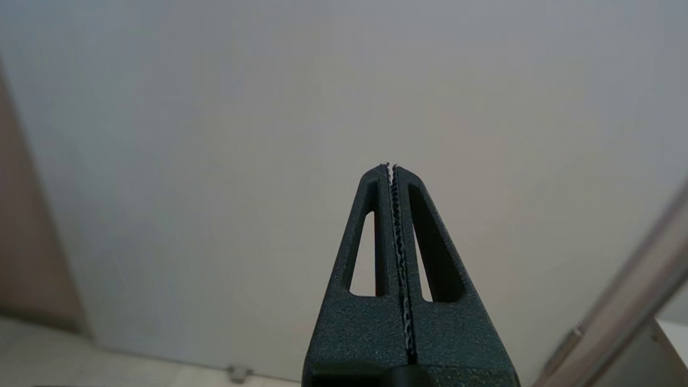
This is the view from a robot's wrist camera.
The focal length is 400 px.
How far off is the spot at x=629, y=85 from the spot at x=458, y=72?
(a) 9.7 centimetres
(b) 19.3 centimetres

b

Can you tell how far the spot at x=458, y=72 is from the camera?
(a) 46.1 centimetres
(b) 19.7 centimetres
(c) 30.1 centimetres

a

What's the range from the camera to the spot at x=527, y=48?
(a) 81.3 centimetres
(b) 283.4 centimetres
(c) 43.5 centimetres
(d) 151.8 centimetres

c

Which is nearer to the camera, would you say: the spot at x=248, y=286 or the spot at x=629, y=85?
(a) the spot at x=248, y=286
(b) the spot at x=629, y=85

b

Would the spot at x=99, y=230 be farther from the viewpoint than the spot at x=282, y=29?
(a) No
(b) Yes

b

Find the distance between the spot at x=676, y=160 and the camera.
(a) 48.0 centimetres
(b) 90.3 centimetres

a

